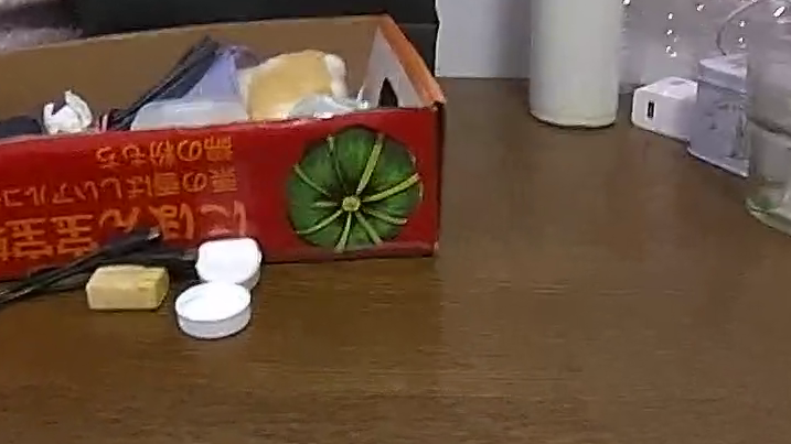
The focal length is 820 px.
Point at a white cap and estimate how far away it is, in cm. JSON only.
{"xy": [210, 311], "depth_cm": 32.1}
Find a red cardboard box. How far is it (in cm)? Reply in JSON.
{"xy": [339, 187], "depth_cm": 34.6}
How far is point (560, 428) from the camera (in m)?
0.262
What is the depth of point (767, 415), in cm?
25.8
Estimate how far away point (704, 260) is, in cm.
35.9
